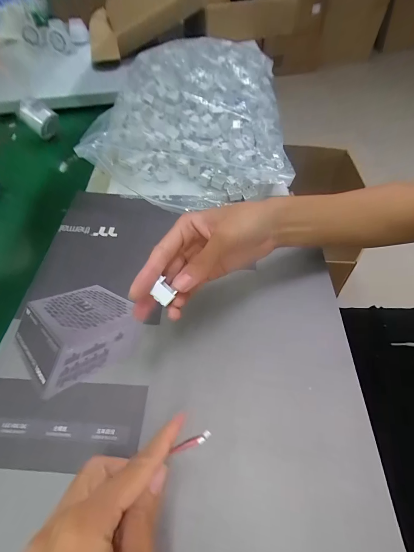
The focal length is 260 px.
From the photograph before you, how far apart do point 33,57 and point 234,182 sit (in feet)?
2.926

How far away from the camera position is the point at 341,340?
27.3 centimetres

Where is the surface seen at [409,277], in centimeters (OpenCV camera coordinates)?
(54.7, 0.4, 70.0)

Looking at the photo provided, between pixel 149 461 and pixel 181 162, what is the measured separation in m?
0.410

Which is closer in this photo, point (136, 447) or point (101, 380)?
point (136, 447)

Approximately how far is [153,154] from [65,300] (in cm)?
27.9

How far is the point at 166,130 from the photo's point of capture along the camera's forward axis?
0.439 meters

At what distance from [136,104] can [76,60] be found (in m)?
0.498

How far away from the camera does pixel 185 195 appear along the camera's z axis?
406 mm

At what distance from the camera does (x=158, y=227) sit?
1.197ft

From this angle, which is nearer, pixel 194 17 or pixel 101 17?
pixel 194 17

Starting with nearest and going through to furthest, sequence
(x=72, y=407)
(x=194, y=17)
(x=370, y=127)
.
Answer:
(x=72, y=407) < (x=194, y=17) < (x=370, y=127)

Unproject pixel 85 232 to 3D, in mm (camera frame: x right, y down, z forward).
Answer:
(-173, -61, 367)

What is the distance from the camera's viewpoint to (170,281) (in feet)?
0.780

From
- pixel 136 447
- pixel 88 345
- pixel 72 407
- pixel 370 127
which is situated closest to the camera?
pixel 136 447

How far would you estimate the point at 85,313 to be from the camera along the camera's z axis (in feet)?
0.975

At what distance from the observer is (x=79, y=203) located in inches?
15.81

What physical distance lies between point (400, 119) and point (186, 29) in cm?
68.4

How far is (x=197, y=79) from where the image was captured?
40.3cm

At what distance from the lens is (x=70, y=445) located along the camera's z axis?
0.736 ft

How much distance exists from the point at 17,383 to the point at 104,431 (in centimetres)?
10.3

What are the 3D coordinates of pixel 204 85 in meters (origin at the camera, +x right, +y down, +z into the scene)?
(-0.004, -0.301, 0.409)

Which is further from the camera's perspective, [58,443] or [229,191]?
[229,191]
